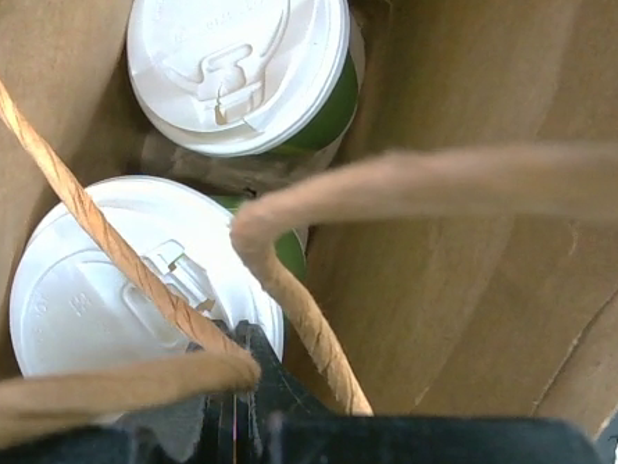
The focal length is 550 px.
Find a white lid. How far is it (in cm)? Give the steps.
Location: (240, 25)
Edges: (127, 41), (347, 41)
Size in pixels = 347 - 127 = 220 px
Actual size: about 8.3 cm
Distance = focal length * actual size / size in pixels = 550 * 8.3 / 220 = 20.8 cm
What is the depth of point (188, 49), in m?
0.205
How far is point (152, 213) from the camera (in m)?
0.154
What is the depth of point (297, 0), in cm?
18.7
